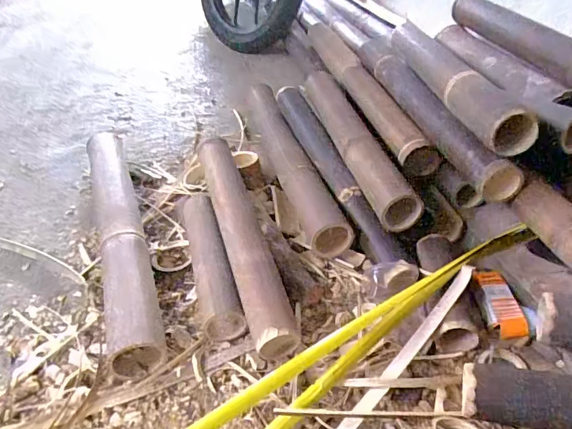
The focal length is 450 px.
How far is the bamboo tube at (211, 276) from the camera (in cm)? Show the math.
Endpoints: (191, 194), (228, 341)
Physical span ≈ 25.7 cm
Span in the image = √((228 − 191)² + (341 − 194)²) = 152 px
Depth = focal length × physical span ÷ span in the image = 450 × 25.7 ÷ 152 = 76.1 cm
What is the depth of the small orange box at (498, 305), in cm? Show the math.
Endpoints: (487, 271), (514, 340)
Physical span ≈ 11.1 cm
Span in the image = √((514 − 487)² + (340 − 271)²) = 74 px
Depth = focal length × physical span ÷ span in the image = 450 × 11.1 ÷ 74 = 67.5 cm
